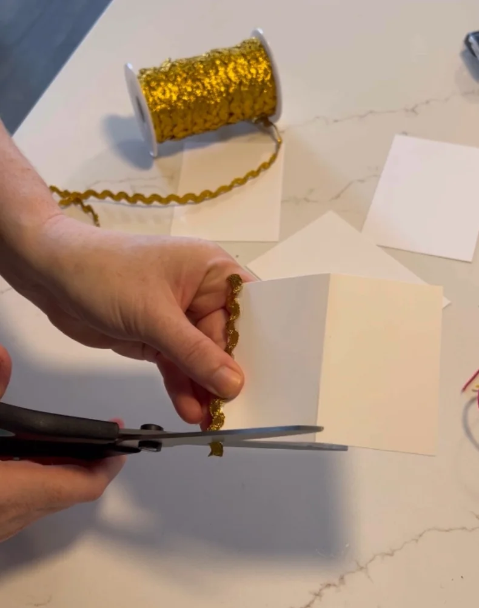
Checking: how far is the folded card located at <341, 360> from my camera right now?
(A) 294 mm (B) 203 mm (C) 427 mm
Answer: (C)
The white plastic spool located at <145, 111> and the gold trim strip held in hand: which of them is farther from the lens?
(A) the gold trim strip held in hand (B) the white plastic spool
Answer: (B)
Ranking pixel <387, 296> and pixel <470, 51> by distance from the camera, which comes out farther?
(A) pixel <387, 296> (B) pixel <470, 51>
Answer: (B)
What's the z-distance of pixel <257, 332> from the camera?
(A) 947 mm (B) 1972 mm (C) 219 mm (D) 455 mm
Answer: (D)
Checking: how far is pixel <326, 408> from my camera right now?
(A) 419 mm (B) 826 mm
Answer: (A)
